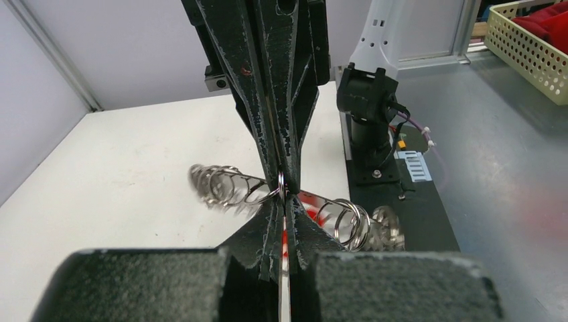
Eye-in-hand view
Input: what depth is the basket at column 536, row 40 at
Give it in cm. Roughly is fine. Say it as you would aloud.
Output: fifty-three centimetres
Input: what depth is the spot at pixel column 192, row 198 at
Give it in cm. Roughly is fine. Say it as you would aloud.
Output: forty-nine centimetres
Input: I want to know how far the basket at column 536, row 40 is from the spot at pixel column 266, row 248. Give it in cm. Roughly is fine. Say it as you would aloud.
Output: sixty-nine centimetres
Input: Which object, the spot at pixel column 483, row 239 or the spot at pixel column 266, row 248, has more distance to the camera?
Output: the spot at pixel column 483, row 239
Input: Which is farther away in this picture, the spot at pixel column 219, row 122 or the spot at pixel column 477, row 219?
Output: the spot at pixel column 219, row 122
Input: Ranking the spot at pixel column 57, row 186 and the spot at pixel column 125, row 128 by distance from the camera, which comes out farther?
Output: the spot at pixel column 125, row 128
